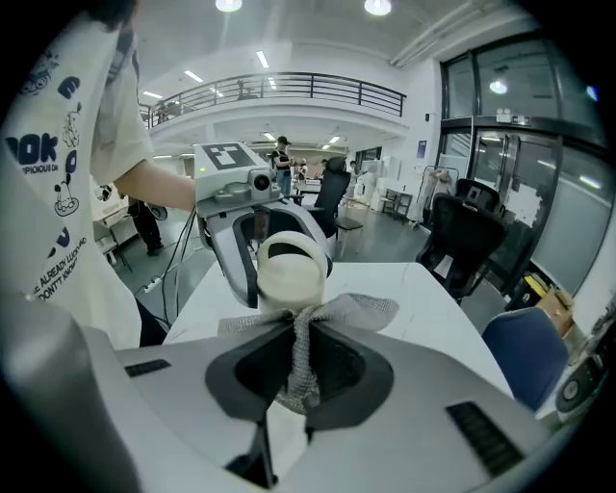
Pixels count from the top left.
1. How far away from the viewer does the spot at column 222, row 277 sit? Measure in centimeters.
34.9 centimeters
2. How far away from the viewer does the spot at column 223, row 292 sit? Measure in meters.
0.309 meters
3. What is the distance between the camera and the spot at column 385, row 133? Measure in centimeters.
313.2 centimeters
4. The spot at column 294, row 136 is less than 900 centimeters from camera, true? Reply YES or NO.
YES
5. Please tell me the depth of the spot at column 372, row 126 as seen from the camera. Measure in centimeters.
285.3 centimeters
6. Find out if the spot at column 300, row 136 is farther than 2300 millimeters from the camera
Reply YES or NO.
YES
